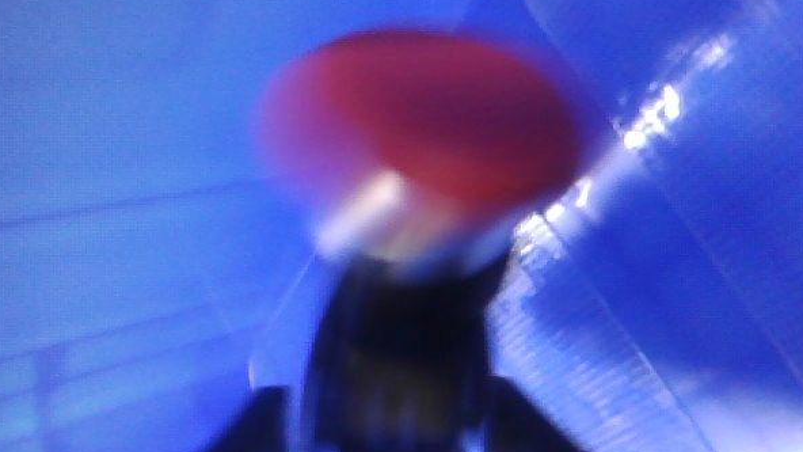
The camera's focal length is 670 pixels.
Report the button at pixel (417, 211)'s offset above or below the gripper's aim line in the gripper frame.
Answer: 1.5 inches up.
How far apart sideways are the gripper tips and the button at pixel (417, 211), and in what direction?
Answer: 0.2 inches to the right.
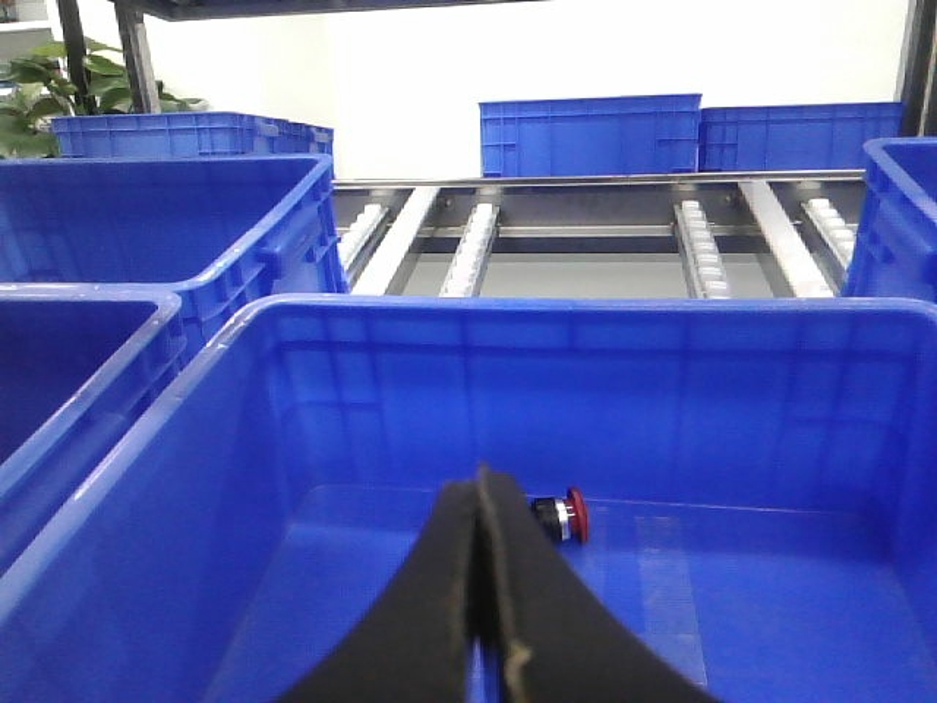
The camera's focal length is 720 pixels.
How far apart sideways are the gripper tips and the single red button at pixel (564, 517), and in what direction?
Answer: 2.4 inches to the right.
